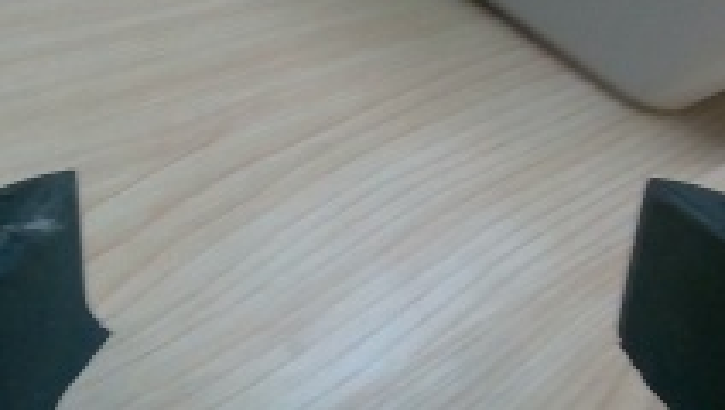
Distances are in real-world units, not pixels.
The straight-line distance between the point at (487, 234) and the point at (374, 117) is 0.055 meters.
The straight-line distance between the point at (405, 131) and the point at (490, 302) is 0.066 meters.
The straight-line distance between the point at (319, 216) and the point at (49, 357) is 0.117 meters.
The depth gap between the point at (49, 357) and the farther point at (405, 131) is 0.145 meters.
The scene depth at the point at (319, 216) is 0.198 meters.
